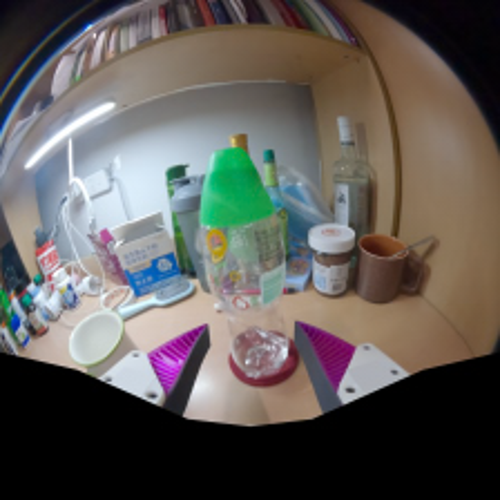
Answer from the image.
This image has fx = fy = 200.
the green cap located at x=233, y=193 depth value = 5 in.
